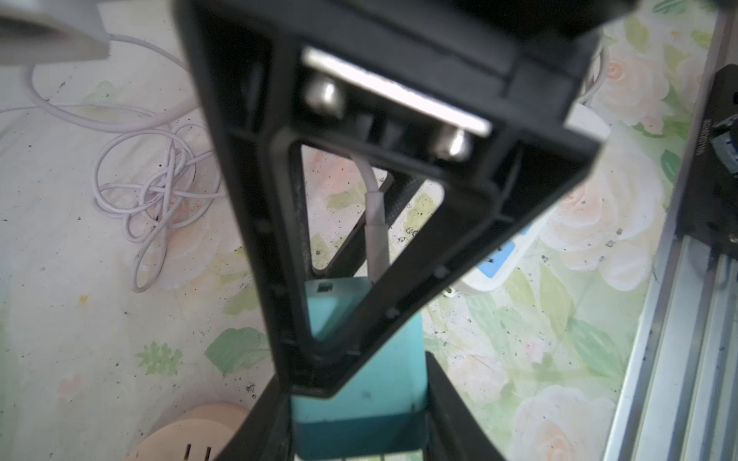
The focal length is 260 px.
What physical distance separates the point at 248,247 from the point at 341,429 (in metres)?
0.056

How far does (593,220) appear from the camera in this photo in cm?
23.3

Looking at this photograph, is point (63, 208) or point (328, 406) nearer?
point (328, 406)

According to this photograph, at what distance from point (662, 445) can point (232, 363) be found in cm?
31.8

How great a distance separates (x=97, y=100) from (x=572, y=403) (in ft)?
1.652

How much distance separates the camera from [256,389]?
19.4 centimetres

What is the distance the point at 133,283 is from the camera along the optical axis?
0.711 ft

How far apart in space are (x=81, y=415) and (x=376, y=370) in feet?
0.846

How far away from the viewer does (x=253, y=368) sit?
0.198 meters

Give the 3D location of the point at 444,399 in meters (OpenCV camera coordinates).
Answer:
(0.023, 0.045, 0.071)

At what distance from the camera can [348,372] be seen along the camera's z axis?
63 millimetres

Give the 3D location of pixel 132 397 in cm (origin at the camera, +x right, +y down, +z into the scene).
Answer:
(-17.1, 12.2, 19.3)

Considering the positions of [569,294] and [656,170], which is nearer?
[569,294]

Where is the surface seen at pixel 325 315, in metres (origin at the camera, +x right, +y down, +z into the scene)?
(-0.010, 0.025, 0.073)

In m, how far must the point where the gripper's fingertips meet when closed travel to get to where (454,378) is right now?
0.137

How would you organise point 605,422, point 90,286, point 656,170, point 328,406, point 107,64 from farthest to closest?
point 107,64 > point 656,170 > point 90,286 > point 605,422 > point 328,406

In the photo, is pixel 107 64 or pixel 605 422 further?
pixel 107 64

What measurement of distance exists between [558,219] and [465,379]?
155 mm

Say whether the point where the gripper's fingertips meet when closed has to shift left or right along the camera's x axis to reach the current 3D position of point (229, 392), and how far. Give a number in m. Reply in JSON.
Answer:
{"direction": "left", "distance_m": 0.098}

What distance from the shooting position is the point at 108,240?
0.746 ft

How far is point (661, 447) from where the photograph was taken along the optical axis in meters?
0.185

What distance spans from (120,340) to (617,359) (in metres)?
0.389

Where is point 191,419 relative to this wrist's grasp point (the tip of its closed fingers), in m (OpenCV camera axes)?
(-0.108, 0.066, 0.069)

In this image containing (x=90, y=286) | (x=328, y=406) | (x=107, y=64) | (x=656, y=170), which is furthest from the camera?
(x=107, y=64)

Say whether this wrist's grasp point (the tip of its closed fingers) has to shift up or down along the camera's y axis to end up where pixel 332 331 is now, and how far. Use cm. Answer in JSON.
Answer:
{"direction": "up", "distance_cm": 2.2}

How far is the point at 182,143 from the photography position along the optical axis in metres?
0.249

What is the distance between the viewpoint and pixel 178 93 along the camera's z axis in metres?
0.272
